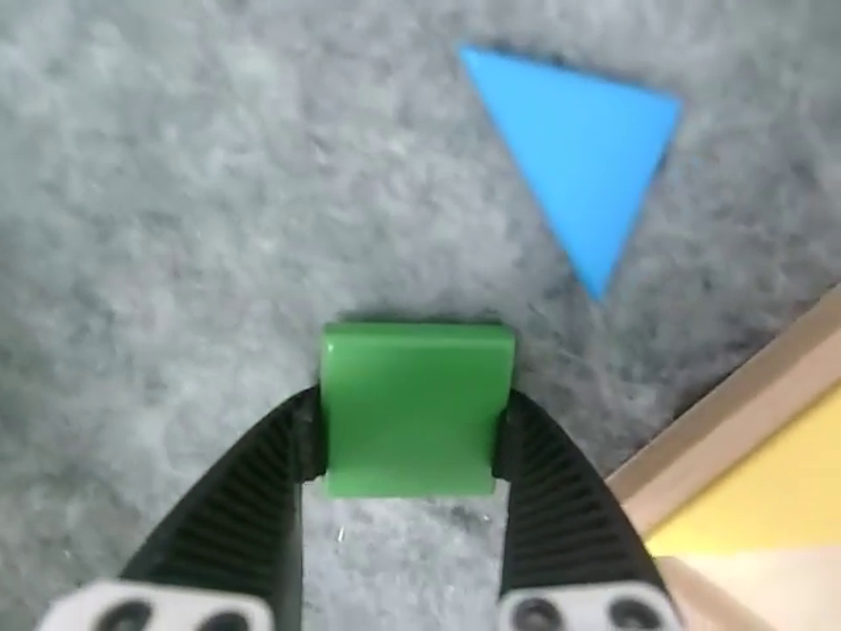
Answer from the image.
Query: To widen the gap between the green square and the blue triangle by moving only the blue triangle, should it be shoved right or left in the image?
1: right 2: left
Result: 1
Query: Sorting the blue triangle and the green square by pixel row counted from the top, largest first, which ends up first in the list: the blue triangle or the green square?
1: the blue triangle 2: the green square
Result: 2
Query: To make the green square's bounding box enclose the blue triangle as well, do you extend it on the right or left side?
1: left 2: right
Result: 2
